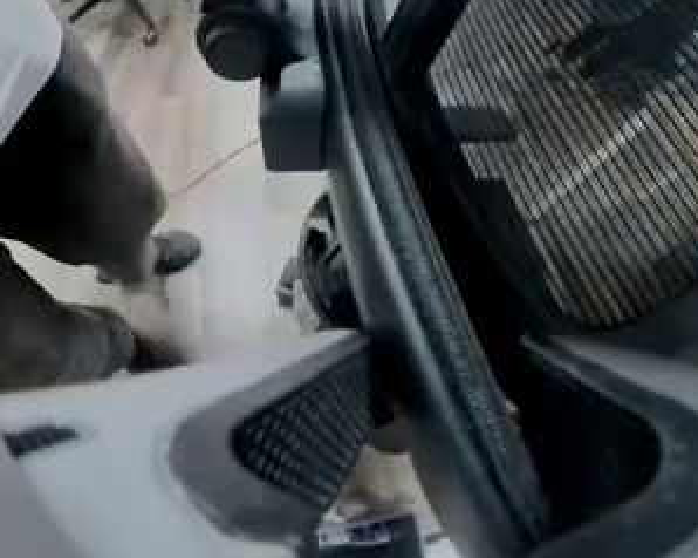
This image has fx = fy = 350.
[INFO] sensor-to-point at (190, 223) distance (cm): 109
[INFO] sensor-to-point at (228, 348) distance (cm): 103
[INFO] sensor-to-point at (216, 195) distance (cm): 111
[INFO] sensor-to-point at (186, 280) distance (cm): 107
